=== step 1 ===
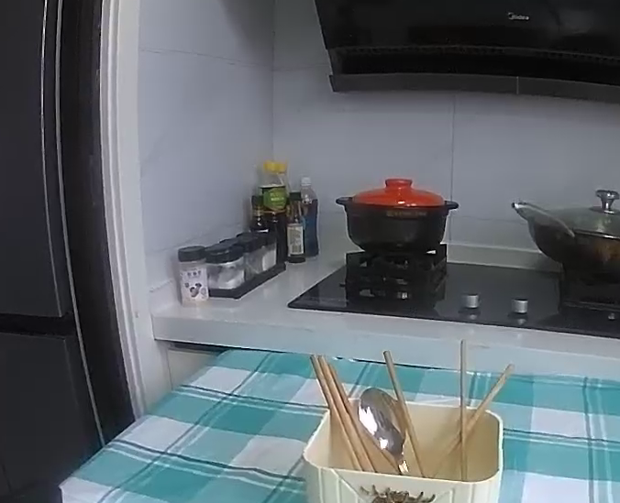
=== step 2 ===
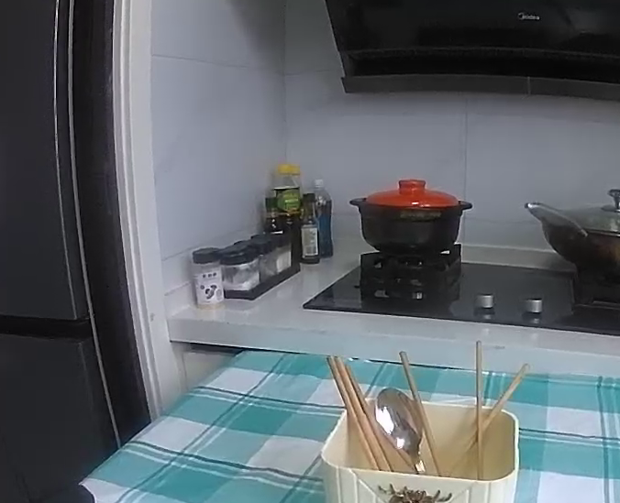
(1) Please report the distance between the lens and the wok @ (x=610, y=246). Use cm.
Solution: 90.9 cm
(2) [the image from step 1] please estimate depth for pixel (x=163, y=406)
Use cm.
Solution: 81.4 cm
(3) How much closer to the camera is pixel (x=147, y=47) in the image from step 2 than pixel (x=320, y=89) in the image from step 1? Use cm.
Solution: 50.2 cm
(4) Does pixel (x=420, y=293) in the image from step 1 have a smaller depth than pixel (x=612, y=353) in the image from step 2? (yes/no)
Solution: no
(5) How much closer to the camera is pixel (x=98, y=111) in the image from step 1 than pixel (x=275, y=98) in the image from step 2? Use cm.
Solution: 52.1 cm
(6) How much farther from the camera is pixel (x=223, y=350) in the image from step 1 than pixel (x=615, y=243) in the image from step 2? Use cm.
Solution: 15.0 cm
